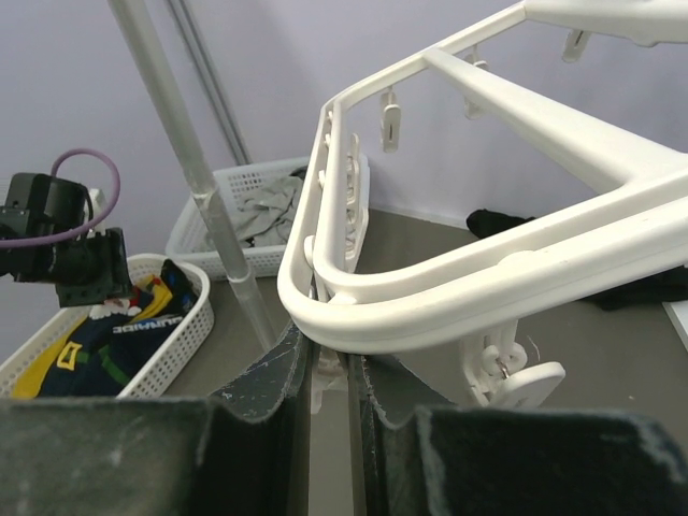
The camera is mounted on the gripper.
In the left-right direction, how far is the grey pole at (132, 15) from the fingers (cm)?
12.4 centimetres left
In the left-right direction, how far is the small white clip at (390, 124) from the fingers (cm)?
4.4 centimetres right
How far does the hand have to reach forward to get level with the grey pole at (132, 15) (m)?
0.198 metres
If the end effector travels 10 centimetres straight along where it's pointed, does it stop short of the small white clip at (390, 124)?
yep
